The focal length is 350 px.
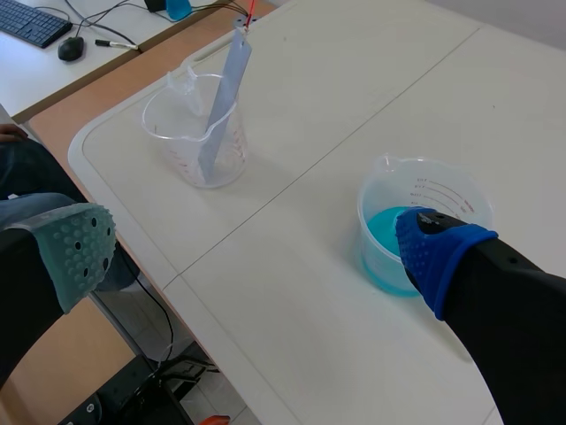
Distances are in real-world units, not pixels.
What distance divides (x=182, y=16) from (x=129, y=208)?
0.800m

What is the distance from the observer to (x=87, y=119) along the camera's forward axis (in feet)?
2.588

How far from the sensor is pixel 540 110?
39.6 centimetres

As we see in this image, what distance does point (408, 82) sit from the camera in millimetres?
441

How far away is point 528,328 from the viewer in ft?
0.220

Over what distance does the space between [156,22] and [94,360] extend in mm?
876

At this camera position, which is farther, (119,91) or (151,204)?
(119,91)

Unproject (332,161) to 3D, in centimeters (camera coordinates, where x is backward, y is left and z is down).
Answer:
(-38.6, -4.9, -5.4)

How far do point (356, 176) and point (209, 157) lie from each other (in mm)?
156

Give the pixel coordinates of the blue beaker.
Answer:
(383, 232)

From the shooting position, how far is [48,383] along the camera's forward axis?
1.603 ft

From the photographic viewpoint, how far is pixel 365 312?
0.973ft

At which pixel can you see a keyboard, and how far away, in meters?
[35, 21], 0.999 meters

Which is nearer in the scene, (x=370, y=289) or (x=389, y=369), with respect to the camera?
(x=389, y=369)

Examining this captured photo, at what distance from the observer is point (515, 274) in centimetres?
7.1

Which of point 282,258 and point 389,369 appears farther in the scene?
point 282,258

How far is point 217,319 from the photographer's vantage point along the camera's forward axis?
30.5 cm

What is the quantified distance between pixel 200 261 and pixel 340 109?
24.7 centimetres

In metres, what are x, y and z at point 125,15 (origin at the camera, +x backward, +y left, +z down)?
(-0.995, 0.475, -0.568)
